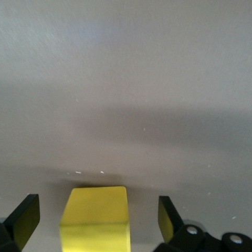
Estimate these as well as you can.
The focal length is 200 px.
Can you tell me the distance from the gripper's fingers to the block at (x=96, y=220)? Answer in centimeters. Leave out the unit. 2
